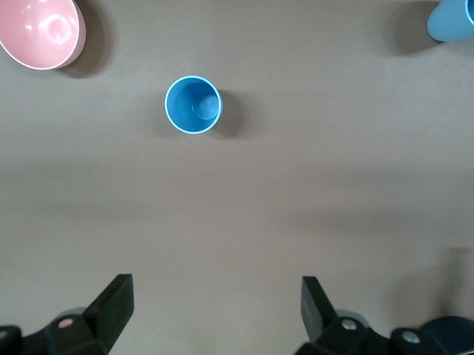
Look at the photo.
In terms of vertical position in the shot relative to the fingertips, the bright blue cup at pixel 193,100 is further up.
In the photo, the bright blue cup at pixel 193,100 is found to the left of the gripper.
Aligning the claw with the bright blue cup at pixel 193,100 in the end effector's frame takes 2 in left and 6 in up.
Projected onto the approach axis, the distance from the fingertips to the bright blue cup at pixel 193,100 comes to 13 in.
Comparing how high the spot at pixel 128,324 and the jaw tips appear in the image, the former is lower.
